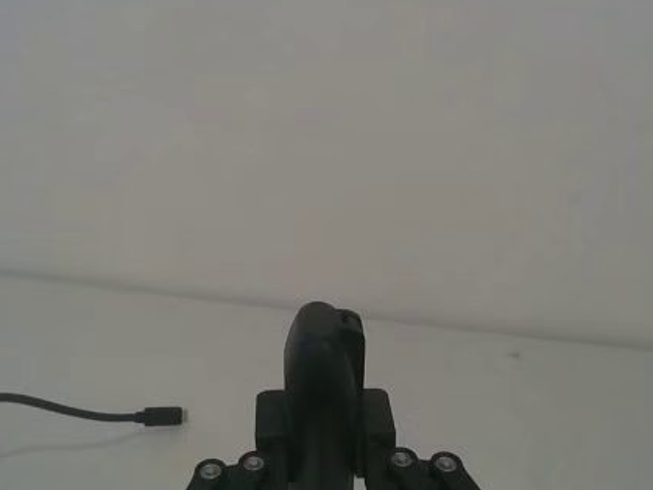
The spot at pixel (636, 362) is at a depth of 56 centimeters.
The distance from the camera to the spot at pixel (314, 149) is 54 centimeters.
The actual distance between the spot at pixel (550, 189) and the spot at pixel (373, 152) is close to 15 centimeters.
The depth of the spot at pixel (550, 189) is 53 centimeters.
Measured point to point, the spot at pixel (636, 362) and the spot at pixel (314, 149) are 35 centimeters apart.
Going straight from the spot at pixel (647, 178) to the spot at pixel (384, 159) covers 22 centimeters.
Relative to the camera, the spot at pixel (483, 356) sits at a depth of 55 centimeters.
The spot at pixel (647, 178) has a depth from the camera of 51 centimeters.
